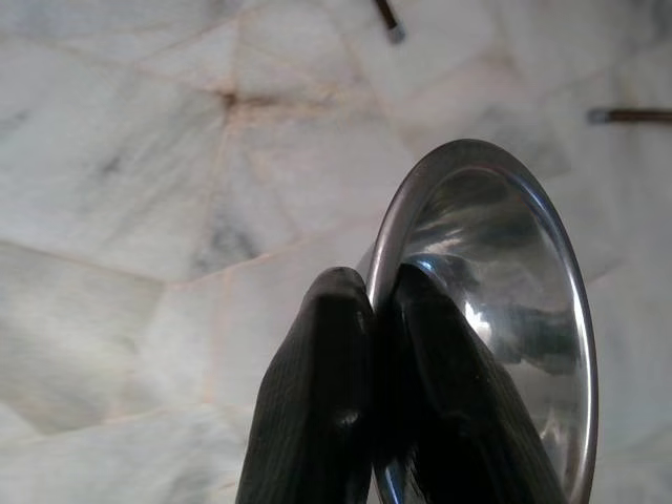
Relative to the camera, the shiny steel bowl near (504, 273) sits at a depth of 16.3 centimetres.
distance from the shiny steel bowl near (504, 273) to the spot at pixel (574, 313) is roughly 3.2 centimetres
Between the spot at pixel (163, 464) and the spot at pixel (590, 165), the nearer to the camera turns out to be the spot at pixel (163, 464).
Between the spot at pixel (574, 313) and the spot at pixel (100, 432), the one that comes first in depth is the spot at pixel (574, 313).
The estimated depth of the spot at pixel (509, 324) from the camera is 16.6 centimetres.
